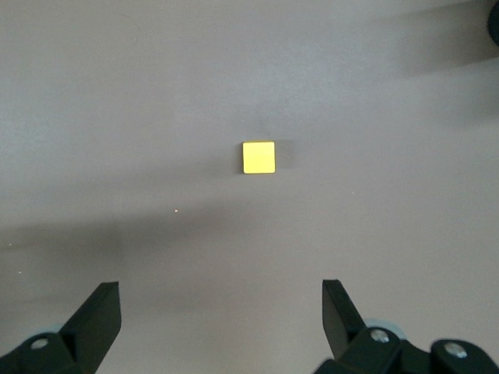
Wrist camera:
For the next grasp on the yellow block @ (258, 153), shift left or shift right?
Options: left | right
right
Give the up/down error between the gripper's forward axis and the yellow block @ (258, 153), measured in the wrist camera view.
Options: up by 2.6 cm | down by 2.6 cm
up by 2.6 cm
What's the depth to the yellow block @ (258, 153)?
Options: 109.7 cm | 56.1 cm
56.1 cm
